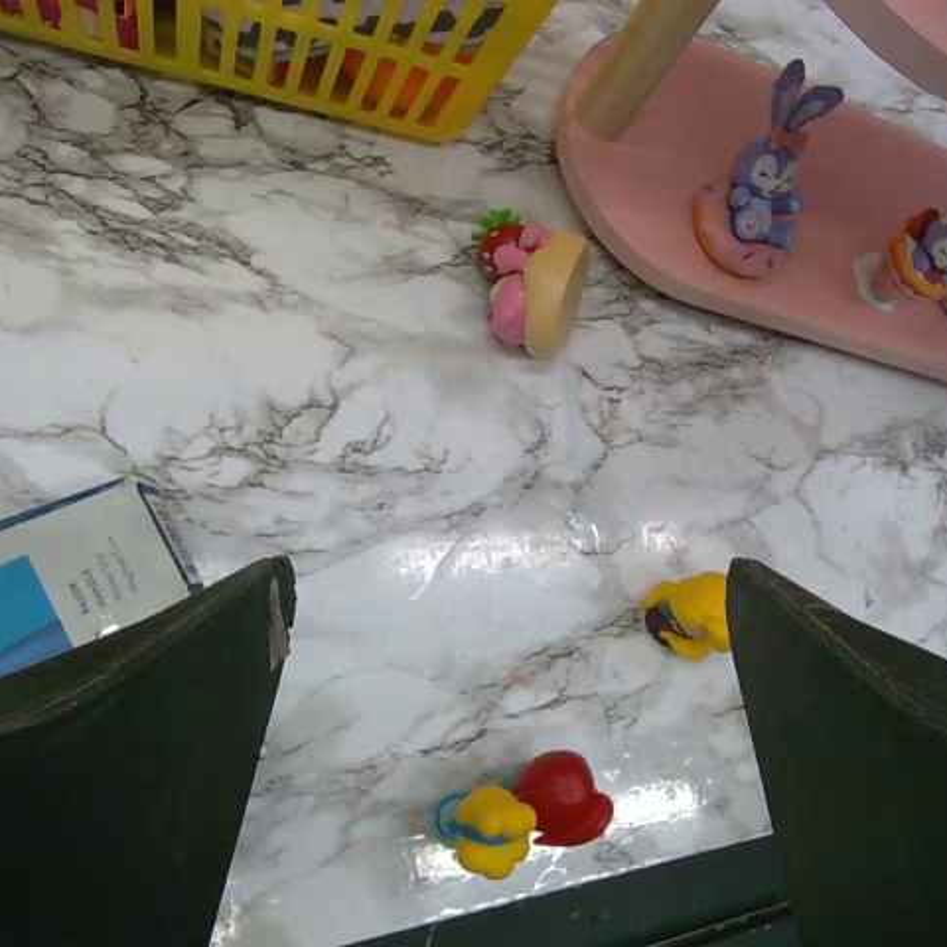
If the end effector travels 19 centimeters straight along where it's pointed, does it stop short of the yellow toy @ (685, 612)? no
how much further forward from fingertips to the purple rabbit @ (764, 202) Around 300 millimeters forward.
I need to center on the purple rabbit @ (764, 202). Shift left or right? Looks like right.
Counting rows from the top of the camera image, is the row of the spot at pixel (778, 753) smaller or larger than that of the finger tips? The row number is larger for the spot at pixel (778, 753).
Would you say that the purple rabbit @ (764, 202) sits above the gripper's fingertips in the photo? Yes.
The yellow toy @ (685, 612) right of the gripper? yes
